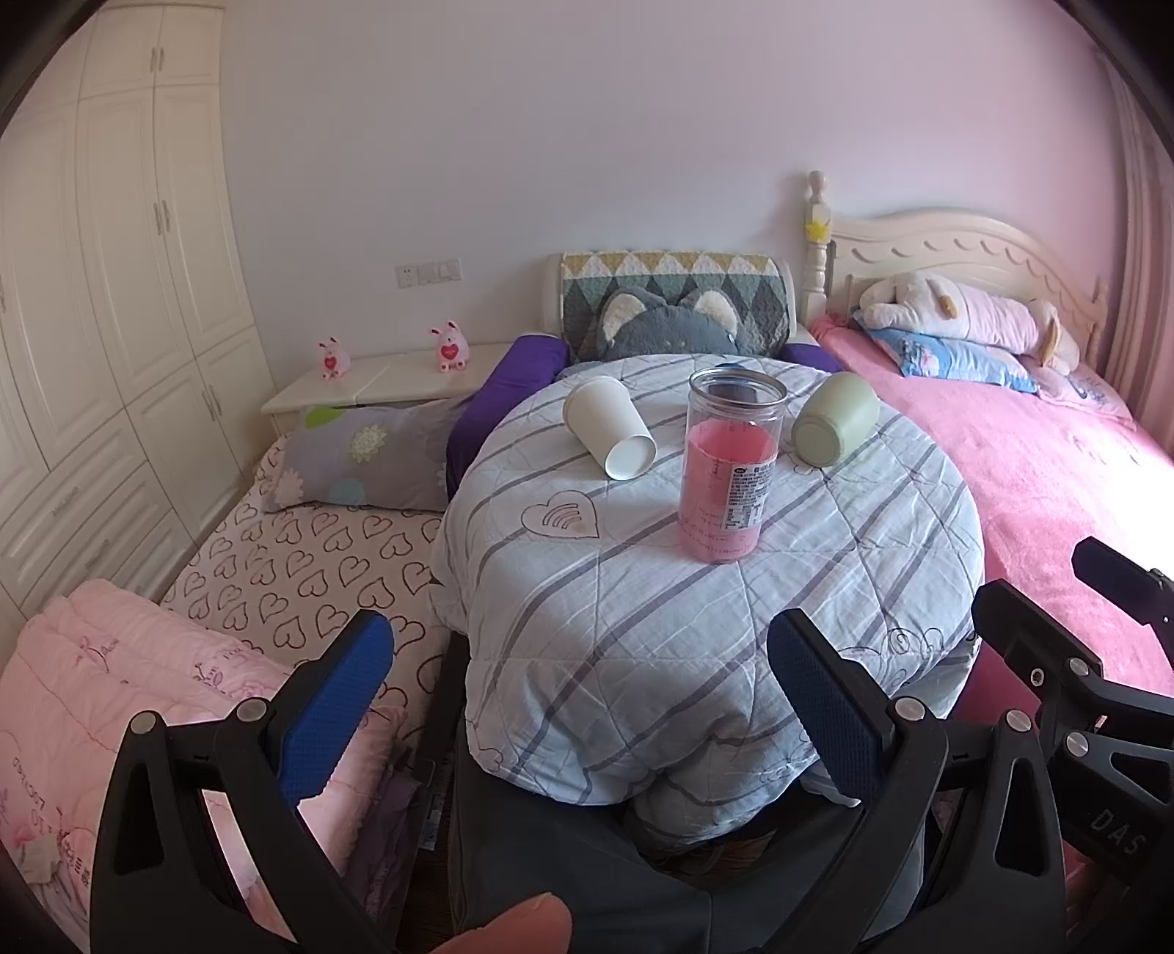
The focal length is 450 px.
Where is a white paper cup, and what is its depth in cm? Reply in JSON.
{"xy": [601, 415], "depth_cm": 42.4}
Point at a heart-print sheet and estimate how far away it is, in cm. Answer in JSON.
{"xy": [283, 581], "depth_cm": 92.3}
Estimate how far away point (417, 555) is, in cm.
97.4
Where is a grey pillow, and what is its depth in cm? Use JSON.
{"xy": [348, 455], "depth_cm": 113.7}
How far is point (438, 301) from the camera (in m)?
1.494
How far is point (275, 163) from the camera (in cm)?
117.2
